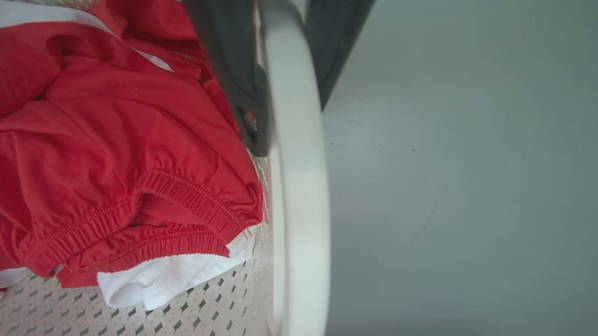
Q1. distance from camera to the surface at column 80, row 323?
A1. ~6.7 inches

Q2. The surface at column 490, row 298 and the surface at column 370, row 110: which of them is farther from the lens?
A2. The surface at column 490, row 298

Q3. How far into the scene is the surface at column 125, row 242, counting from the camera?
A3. ~6.5 inches

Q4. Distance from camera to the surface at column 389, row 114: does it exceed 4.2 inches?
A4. Yes

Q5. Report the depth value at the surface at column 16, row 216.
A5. ~6.1 inches

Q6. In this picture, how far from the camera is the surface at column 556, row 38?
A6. ~8.8 inches

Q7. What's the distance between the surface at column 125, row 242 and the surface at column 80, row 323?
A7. ~2.6 inches

